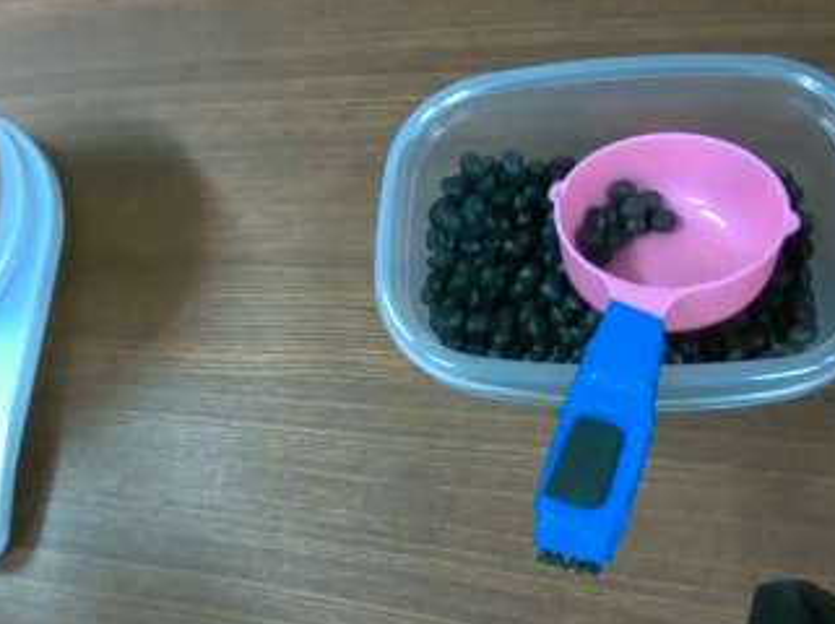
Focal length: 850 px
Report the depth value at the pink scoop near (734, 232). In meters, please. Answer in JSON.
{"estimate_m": 0.299}
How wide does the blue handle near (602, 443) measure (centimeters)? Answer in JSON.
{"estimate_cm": 2.4}
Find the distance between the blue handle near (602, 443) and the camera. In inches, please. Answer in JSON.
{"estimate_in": 9.2}
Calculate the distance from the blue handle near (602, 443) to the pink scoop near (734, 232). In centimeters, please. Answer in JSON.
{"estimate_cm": 11.3}
